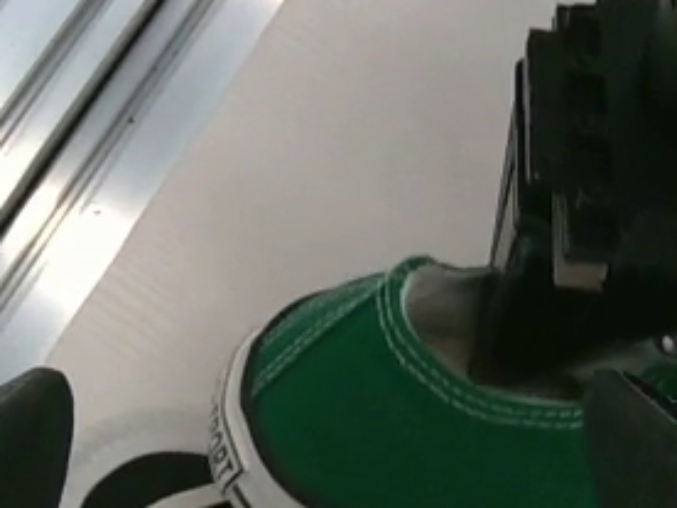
How far from the camera would you say point (516,231) is?
A: 20 centimetres
B: 9 centimetres
=> A
Compare point (553,177) with point (79,462): which one is closer to the camera?
A: point (79,462)
B: point (553,177)
=> B
Point (155,280) — depth?
A: 58 centimetres
B: 35 centimetres
C: 21 centimetres
=> B
Point (567,18) and point (244,254): which is further from the camera?
A: point (567,18)
B: point (244,254)
=> B
Along the viewing direction, how far away is point (15,209)?
A: 10 centimetres
B: 23 centimetres
C: 34 centimetres
D: 15 centimetres
=> C
